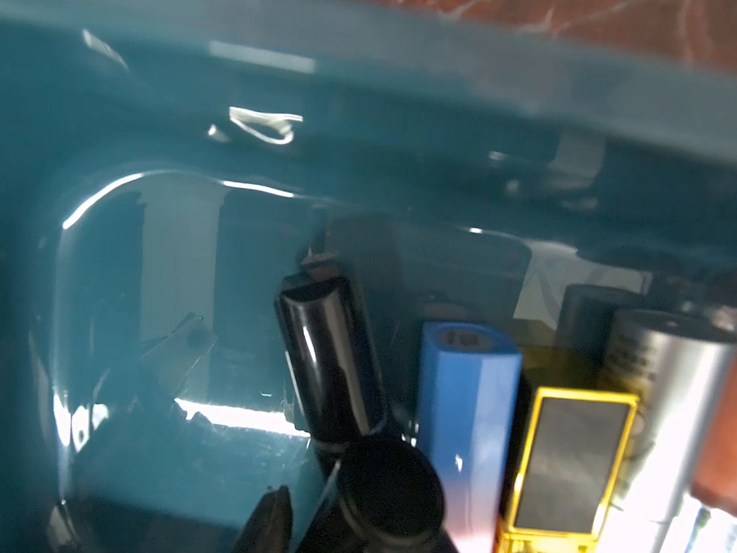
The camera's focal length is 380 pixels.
How far is the surface at [465, 260] from me, looking through this camera? Roughly is fine. Answer in a sentence.
The camera's distance to the surface at [465, 260] comes out to 100 mm.
Which of the two, the black lipstick at [389, 490] or the surface at [309, 210], is further from the camera? Answer in a sentence.
Out of the black lipstick at [389, 490] and the surface at [309, 210], the one further from the camera is the surface at [309, 210].
quick check: the surface at [90, 495] or the surface at [554, 484] closer to cam? Answer in a sentence.
Of the surface at [90, 495] and the surface at [554, 484], the camera is closer to the surface at [554, 484].
Camera distance of the surface at [237, 242]? Roughly is fine. Answer in a sentence.
Along the camera's viewing axis, the surface at [237, 242] is 97 mm out.
